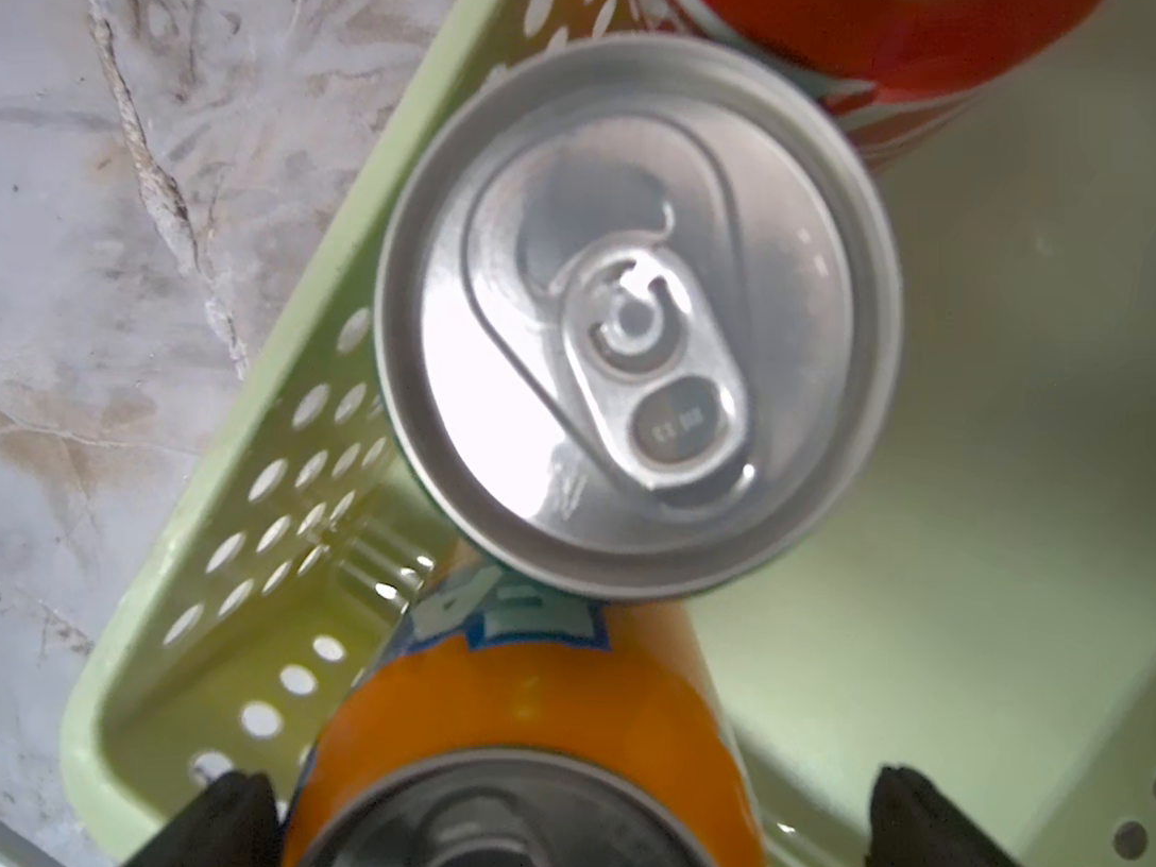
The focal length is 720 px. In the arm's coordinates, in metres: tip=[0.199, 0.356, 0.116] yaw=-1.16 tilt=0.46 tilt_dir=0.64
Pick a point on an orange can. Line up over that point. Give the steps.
Orange can: pixel (521, 834)
Where the gripper would land: (578, 807)
Error right in the picture ≈ -0.004 m
Error up in the picture ≈ 0.007 m (measured in the arm's xy plane; from this camera angle, the point appears below the landing spot)
Picture right, in the arm's axes = (cos(yaw), sin(yaw)) = (cos(-1.16), sin(-1.16)) = (0.399, -0.917)
Picture up, in the arm's axes = (-sin(yaw), cos(yaw)) = (0.917, 0.399)
Move = error right * picture right + error up * picture up = -0.004 * (0.399, -0.917) + 0.007 * (0.917, 0.399) = (0.005, 0.006) m
Goal = tip + move = (0.199, 0.356) + (0.005, 0.006) = (0.204, 0.362) m
Length of the move = sqrt(0.005^2 + 0.006^2) = 0.008 m
Lined up already (within 0.02 m)? 0.008 < 0.02, so yes
